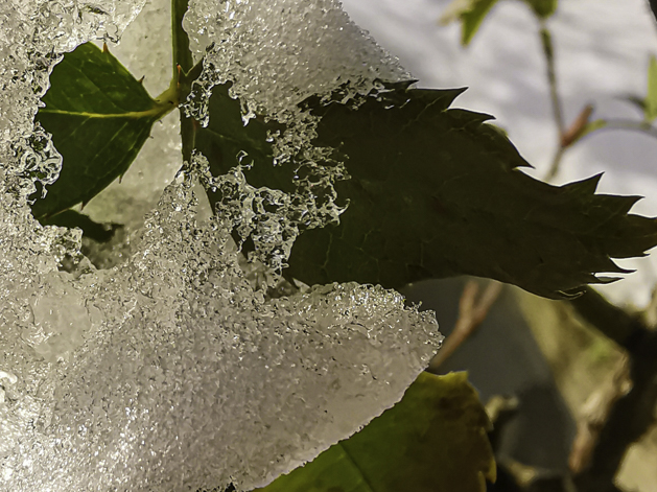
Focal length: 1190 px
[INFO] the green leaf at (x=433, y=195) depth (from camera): 12.5cm.
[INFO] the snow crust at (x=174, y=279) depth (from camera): 13.7cm.
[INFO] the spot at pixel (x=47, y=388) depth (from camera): 14.0cm.
